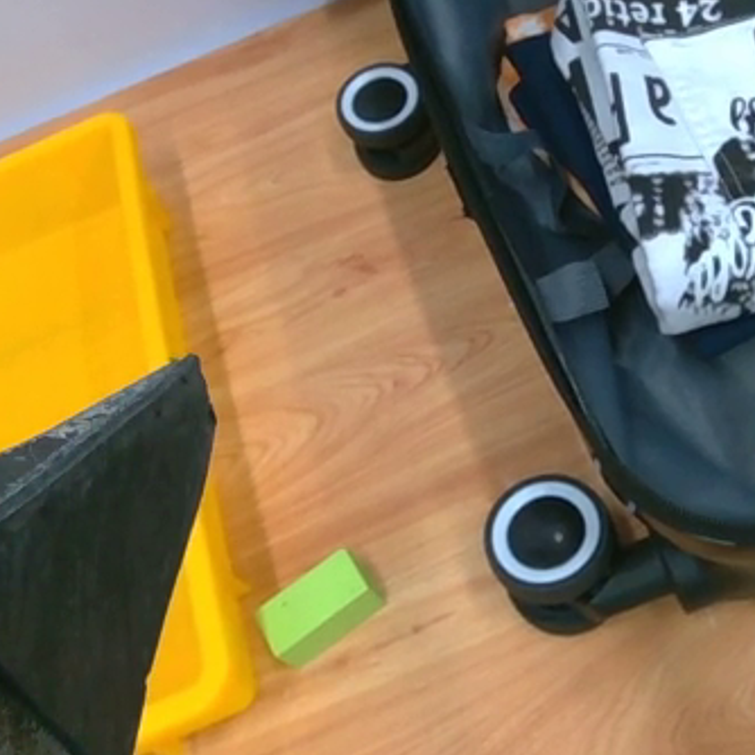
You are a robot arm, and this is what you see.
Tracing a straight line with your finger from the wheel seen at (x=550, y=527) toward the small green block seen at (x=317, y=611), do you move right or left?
left
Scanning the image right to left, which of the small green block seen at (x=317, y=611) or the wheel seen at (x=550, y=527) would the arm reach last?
the small green block
